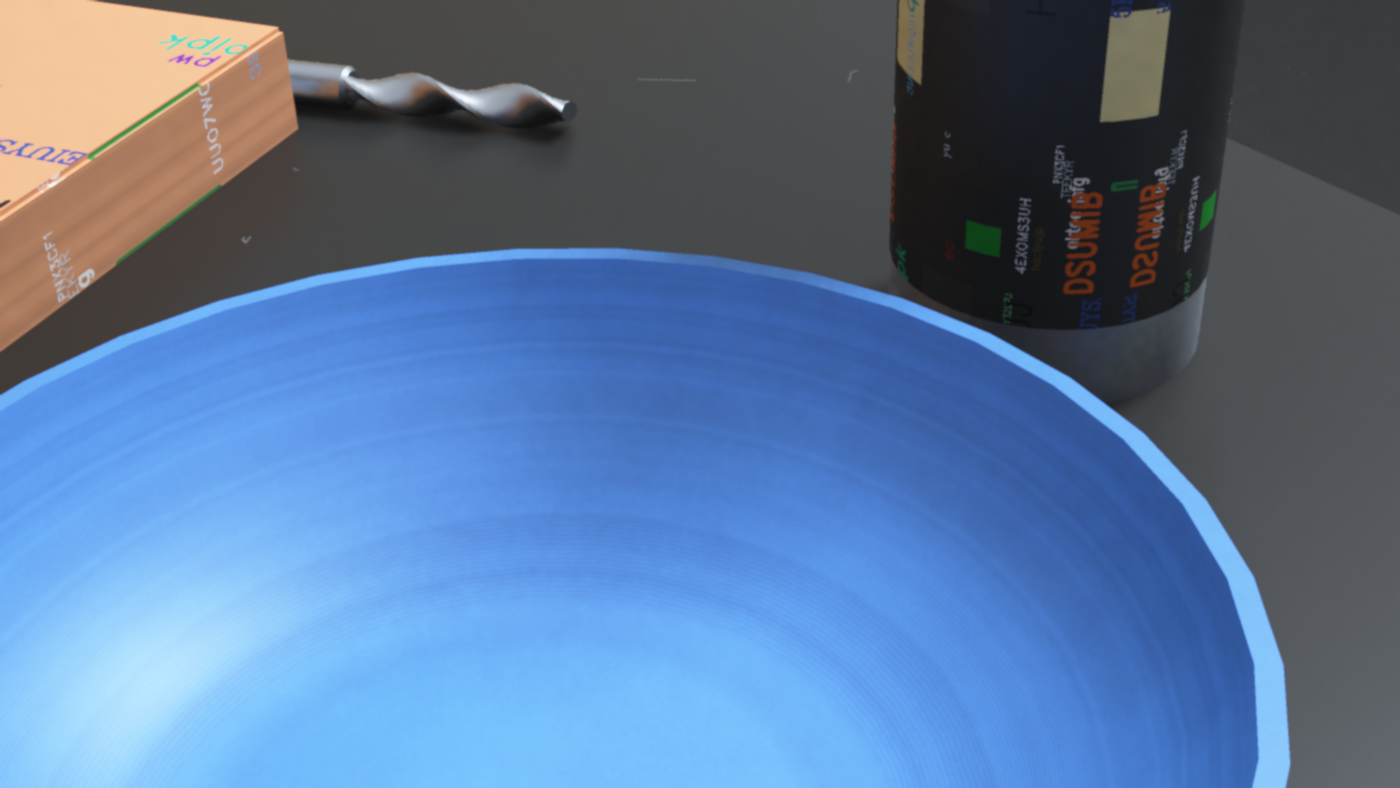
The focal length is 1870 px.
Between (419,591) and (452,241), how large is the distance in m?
0.115

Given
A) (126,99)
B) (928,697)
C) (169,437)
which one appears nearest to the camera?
(928,697)

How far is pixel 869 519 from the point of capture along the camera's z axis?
0.258 metres

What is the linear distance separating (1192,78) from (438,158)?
17.2 centimetres

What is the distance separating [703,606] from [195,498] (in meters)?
0.072

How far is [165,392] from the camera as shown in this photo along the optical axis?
0.857 ft

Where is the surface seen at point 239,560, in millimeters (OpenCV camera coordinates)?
(-64, 23, 260)

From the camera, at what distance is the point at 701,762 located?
0.777ft

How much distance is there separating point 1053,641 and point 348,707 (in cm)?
9.2

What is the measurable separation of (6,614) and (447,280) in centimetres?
7.7

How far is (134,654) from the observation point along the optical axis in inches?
9.68

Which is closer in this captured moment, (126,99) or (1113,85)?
(1113,85)

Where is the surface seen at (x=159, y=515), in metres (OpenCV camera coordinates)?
(-0.074, 0.017, 0.257)

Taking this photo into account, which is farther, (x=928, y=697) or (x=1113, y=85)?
(x=1113, y=85)

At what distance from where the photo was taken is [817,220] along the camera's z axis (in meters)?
0.367

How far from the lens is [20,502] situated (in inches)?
9.66

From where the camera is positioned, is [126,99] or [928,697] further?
[126,99]

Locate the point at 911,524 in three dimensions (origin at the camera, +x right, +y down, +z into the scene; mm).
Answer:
(29, 18, 254)

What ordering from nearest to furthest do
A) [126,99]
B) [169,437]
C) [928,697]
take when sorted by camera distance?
[928,697]
[169,437]
[126,99]

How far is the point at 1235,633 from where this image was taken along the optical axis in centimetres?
20.3

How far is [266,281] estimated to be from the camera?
0.352 metres

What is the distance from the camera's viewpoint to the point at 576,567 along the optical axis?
0.267 meters

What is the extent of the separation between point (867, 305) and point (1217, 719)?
85mm
